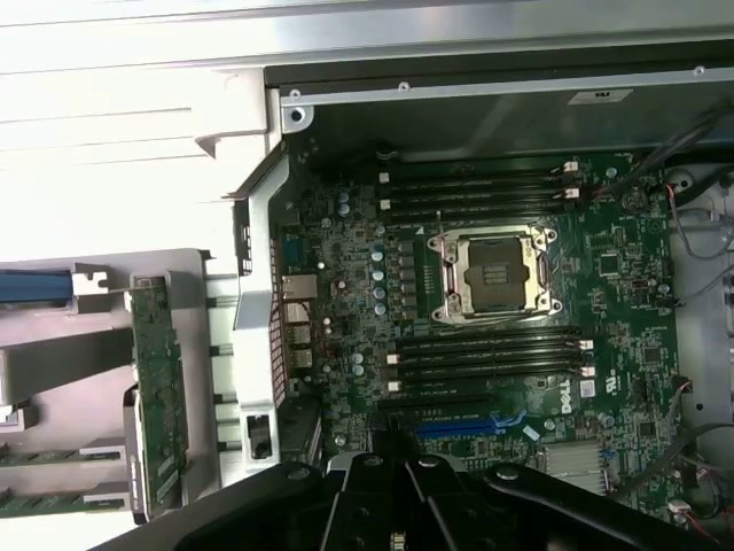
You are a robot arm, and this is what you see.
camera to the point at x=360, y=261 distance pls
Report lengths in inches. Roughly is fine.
Approx. 14 inches.
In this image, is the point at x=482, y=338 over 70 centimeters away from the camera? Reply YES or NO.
NO.
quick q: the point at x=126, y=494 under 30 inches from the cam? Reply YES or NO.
YES.
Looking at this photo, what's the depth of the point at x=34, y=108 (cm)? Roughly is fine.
Approx. 37 centimeters.
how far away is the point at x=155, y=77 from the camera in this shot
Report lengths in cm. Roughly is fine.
Approx. 37 centimeters.
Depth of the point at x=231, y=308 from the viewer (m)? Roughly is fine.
Approx. 0.37 meters.
